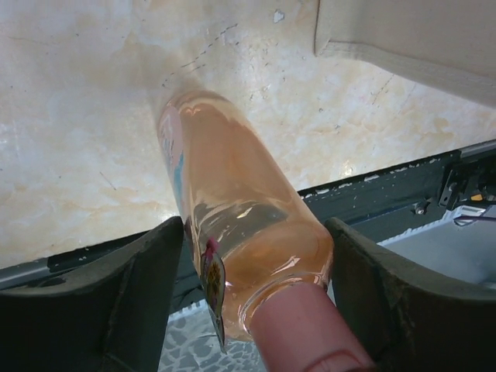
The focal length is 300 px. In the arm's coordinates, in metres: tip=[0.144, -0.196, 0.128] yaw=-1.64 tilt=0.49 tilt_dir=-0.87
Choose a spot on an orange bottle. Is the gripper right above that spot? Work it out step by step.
Orange bottle: at (262, 249)
Spot straight below the gripper: (202, 139)
Gap right in the image ≈ -0.012 m (measured in the arm's xy plane; from this camera angle, the point appears right of the landing spot)
Gap up in the image ≈ 0.022 m (measured in the arm's xy plane; from this camera angle, the point appears below the landing spot)
Image right, in the arm's axes = (cos(yaw), sin(yaw)) = (cos(-1.64), sin(-1.64)) = (-0.069, -0.998)
Image up, in the arm's axes = (-sin(yaw), cos(yaw)) = (0.998, -0.069)
Move = gap right × image right + gap up × image up = -0.012 × (-0.069, -0.998) + 0.022 × (0.998, -0.069) = (0.023, 0.010) m
Target = tip + move = (0.144, -0.196) + (0.023, 0.010) = (0.167, -0.186) m
Distance to move = √(0.023² + 0.010²) = 0.025 m
Lined up (within 0.02 m)? 0.025 ≥ 0.02, so no
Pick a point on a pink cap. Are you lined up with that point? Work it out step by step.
Pink cap: at (300, 332)
Spot straight below the gripper: (202, 139)
Gap right in the image ≈ -0.011 m (measured in the arm's xy plane; from this camera angle, the point appears right of the landing spot)
Gap up in the image ≈ 0.015 m (measured in the arm's xy plane; from this camera angle, the point appears below the landing spot)
Image right, in the arm's axes = (cos(yaw), sin(yaw)) = (cos(-1.64), sin(-1.64)) = (-0.069, -0.998)
Image up, in the arm's axes = (-sin(yaw), cos(yaw)) = (0.998, -0.069)
Move = gap right × image right + gap up × image up = -0.011 × (-0.069, -0.998) + 0.015 × (0.998, -0.069) = (0.016, 0.010) m
Target = tip + move = (0.144, -0.196) + (0.016, 0.010) = (0.160, -0.186) m
Distance to move = √(0.016² + 0.010²) = 0.019 m
Lined up (within 0.02 m)? 0.019 < 0.02, so yes
